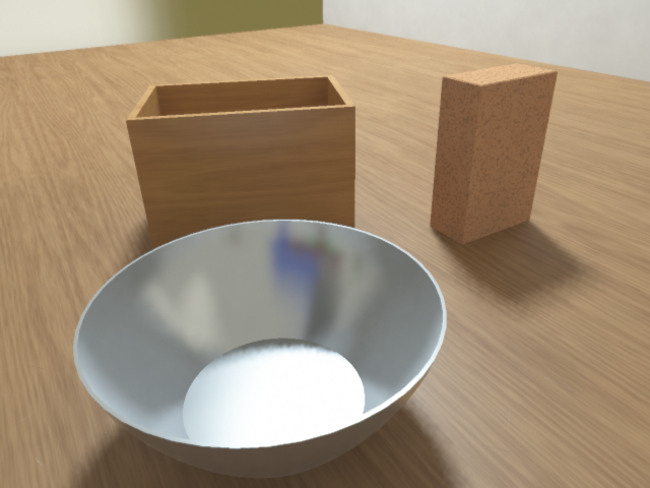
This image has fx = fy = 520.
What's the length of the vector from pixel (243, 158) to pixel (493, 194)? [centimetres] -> 18.6 cm
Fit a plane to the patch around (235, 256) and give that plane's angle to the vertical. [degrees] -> 25°
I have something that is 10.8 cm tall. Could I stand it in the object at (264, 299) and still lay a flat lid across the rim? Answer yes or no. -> No
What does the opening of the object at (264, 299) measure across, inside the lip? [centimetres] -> 15.6 cm
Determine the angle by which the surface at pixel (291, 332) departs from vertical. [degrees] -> 38°
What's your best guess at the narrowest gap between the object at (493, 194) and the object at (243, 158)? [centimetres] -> 6.2 cm
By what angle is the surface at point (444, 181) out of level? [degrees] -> 90°
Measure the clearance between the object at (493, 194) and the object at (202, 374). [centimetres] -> 12.1 cm
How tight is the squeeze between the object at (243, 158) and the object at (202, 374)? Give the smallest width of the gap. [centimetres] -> 8.4 cm
